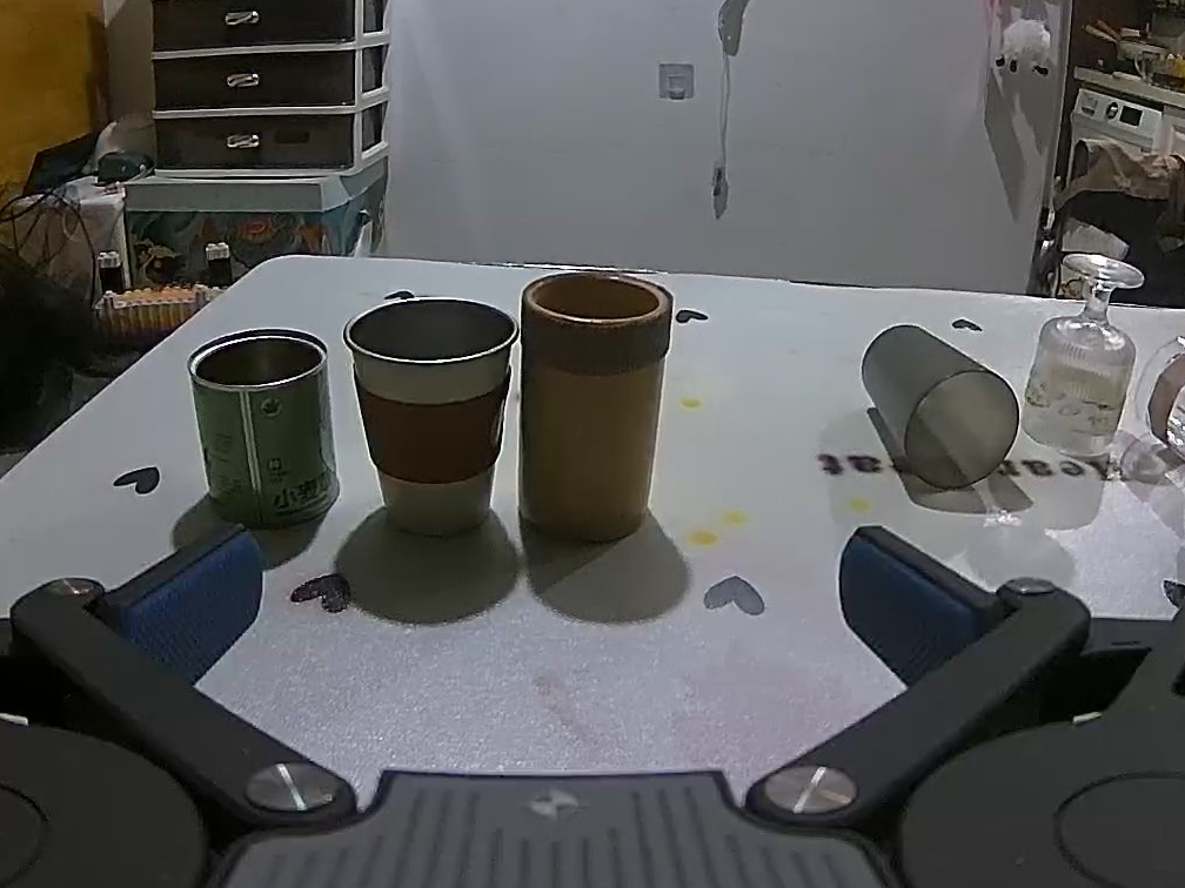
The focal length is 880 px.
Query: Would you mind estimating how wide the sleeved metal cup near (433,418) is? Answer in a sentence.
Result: From the image, the width of the sleeved metal cup near (433,418) is estimated at 0.067 m.
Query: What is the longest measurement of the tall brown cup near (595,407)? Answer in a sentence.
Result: The span of the tall brown cup near (595,407) along its longest direction is 0.132 m.
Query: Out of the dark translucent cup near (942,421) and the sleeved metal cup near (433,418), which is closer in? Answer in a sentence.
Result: Between the sleeved metal cup near (433,418) and the dark translucent cup near (942,421), the nearer to the camera turns out to be the sleeved metal cup.
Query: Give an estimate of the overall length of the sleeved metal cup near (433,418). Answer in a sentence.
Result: Based on the photo, the length of the sleeved metal cup near (433,418) is estimated at 0.116 m.
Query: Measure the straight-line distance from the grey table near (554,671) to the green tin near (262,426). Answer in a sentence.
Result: In the real scene, the grey table and the green tin are separated by 0.178 m, point to point.
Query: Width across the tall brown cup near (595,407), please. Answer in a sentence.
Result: The physical width of the tall brown cup near (595,407) comes out to 0.065 m.
